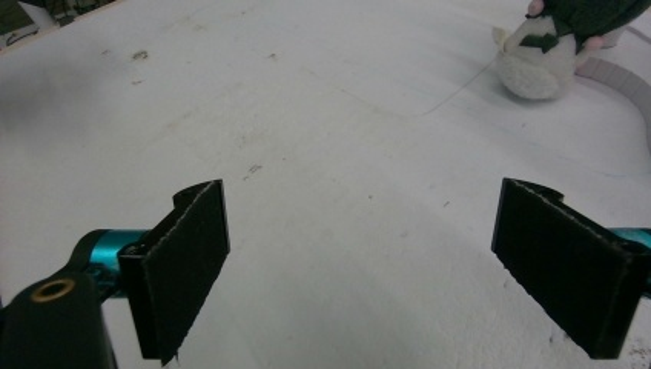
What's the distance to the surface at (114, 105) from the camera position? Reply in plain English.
The surface at (114, 105) appears at a camera distance of 30 centimetres.
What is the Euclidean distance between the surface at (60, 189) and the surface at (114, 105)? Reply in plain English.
The surface at (60, 189) and the surface at (114, 105) are 10 centimetres apart.
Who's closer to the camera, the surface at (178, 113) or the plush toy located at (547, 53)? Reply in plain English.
For the surface at (178, 113) versus the plush toy located at (547, 53), closer to the camera is the plush toy located at (547, 53).
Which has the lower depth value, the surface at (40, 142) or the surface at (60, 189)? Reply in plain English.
When the surface at (40, 142) and the surface at (60, 189) are compared by distance to the camera, the closer is the surface at (60, 189).
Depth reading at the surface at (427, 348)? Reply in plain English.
The surface at (427, 348) sits 14 centimetres from the camera.
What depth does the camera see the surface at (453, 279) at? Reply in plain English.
Relative to the camera, the surface at (453, 279) sits at a depth of 16 centimetres.
